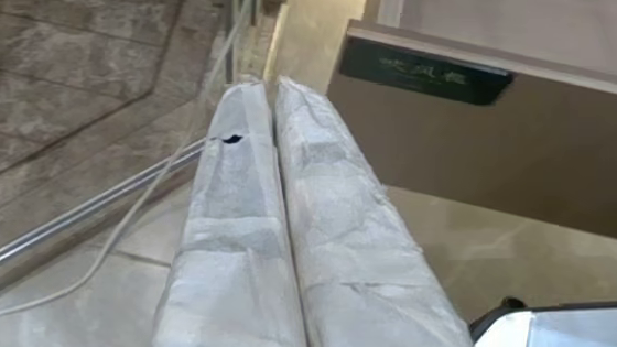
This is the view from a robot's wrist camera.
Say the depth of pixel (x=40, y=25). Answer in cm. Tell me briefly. The distance from the camera to pixel (x=40, y=25) is 88.0 cm.
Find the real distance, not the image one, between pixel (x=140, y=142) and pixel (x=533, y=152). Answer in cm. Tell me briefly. Measured point to point, pixel (x=140, y=142) and pixel (x=533, y=152) are 47.4 cm apart.
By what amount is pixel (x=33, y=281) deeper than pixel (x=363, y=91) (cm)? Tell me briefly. Behind pixel (x=363, y=91), at a greater camera distance, sits pixel (x=33, y=281), by 29.8 cm.
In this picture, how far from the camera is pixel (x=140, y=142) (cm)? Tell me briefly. Relative to the camera, pixel (x=140, y=142) sits at a depth of 84.9 cm.
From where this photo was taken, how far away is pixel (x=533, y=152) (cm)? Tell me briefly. From the lens, pixel (x=533, y=152) is about 54.2 cm away.
